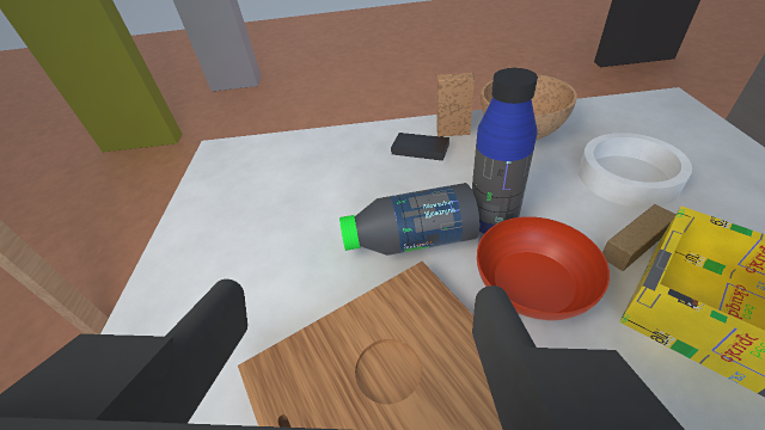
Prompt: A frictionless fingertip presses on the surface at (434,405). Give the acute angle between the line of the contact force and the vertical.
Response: approx. 0 degrees

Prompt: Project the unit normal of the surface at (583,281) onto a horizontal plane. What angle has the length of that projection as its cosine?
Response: approx. 44 degrees

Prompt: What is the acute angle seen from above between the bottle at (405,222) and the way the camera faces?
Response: approx. 86 degrees

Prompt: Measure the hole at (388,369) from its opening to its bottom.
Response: approx. 4 mm

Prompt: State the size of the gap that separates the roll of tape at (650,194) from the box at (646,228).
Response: approx. 18 mm

